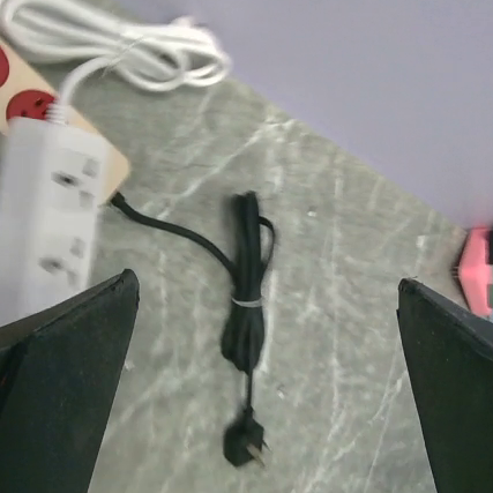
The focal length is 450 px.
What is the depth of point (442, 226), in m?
0.740
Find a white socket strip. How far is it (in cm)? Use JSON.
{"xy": [51, 189], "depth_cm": 28.1}
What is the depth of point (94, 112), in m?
0.340
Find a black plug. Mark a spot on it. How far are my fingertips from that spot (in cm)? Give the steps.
Where the fingertips would meet: at (266, 286), depth ~ 14.9 cm
Black plug: at (244, 443), depth ~ 40.5 cm
Forward = object depth - fingertip depth = 40.5 - 14.9 = 25.6 cm
Right of the fingertips ~ -3.1 cm
Down from the fingertips ~ 17.3 cm
Straight-line distance = sqrt(forward**2 + right**2 + down**2) = sqrt(25.6**2 + (-3.1)**2 + 17.3**2) = 31.1 cm
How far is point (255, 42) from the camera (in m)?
0.383
